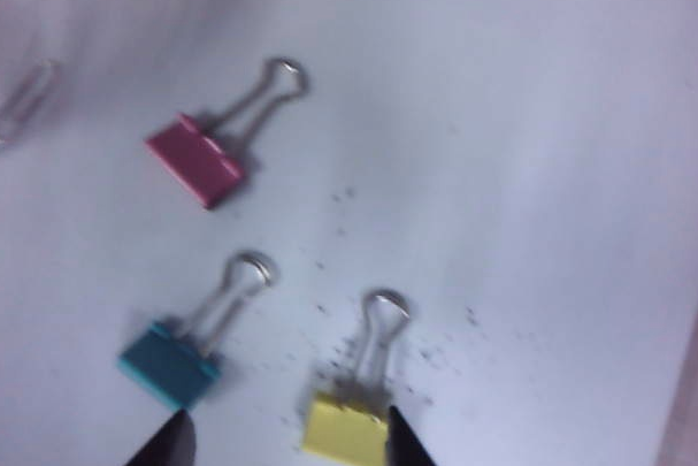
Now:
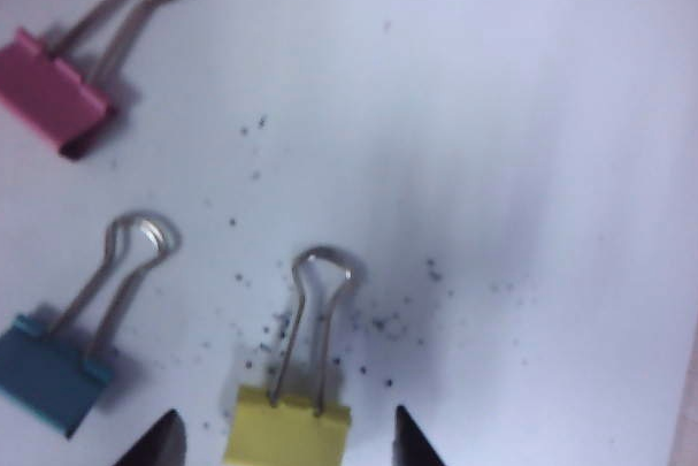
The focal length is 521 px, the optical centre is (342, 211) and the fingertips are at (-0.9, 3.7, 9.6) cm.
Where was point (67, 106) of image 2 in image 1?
[210, 171]
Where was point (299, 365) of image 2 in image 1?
[362, 380]
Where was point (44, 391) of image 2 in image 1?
[172, 381]
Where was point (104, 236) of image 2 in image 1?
[223, 267]
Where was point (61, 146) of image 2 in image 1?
[205, 200]
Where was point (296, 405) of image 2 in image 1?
[357, 411]
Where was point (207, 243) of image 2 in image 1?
[299, 279]
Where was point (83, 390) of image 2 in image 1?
[199, 384]
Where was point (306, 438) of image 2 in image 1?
[364, 437]
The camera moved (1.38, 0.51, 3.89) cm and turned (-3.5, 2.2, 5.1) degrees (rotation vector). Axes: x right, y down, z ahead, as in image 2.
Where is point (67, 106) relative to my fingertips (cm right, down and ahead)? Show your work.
Match in image 1: (210, 171)
Lens distortion: small
With the camera's turn undone = (210, 171) rotated by (3.5, -2.2, -5.1) degrees = (183, 151)
Shift in x = 183 - 67 = 116 px
Pixels from centre = 183 - 342 = -159 px
Depth = (focal length × move right - pixels from centre × move ahead) / shift = (521 × 1.38 - (-159) × 3.89) / 116 = (718.98 - (-618.51)) / 116 = 1337.49 / 116 = 11.5 cm
Right of the camera = (x - centre x) × depth / focal length = (67 - 342) × 11.5 / 521 = -6.1 cm
Down from the camera = (y - centre y) × depth / focal length = (106 - 211) × 11.5 / 521 = -2.3 cm
From the fingertips = (right, down, depth) - fingertips = (-6.1, -2.3, 11.5) - (-0.9, 3.7, 9.6) = (-5.2, -6.0, 1.9) cm
Between the fingers? no
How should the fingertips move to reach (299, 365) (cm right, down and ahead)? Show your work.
Match in image 1: (362, 380)
Lens distortion: small
With the camera's turn undone = (362, 380) rotated by (3.5, -2.2, -5.1) degrees = (355, 344)
Shift in x = 355 - 299 = 56 px
Pixels from centre = 355 - 342 = 13 px
Depth = (focal length × move right - pixels from centre × move ahead) / shift = (521 × 1.38 - 13 × 3.89) / 56 = (718.98 - 50.57) / 56 = 668.41 / 56 = 11.9 cm
Right of the camera = (x - centre x) × depth / focal length = (299 - 342) × 11.9 / 521 = -1.0 cm
Down from the camera = (y - centre y) × depth / focal length = (365 - 211) × 11.9 / 521 = 3.5 cm
From the fingertips = (right, down, depth) - fingertips = (-1.0, 3.5, 11.9) - (-0.9, 3.7, 9.6) = (-0.1, -0.2, 2.3) cm
Between the fingers? no
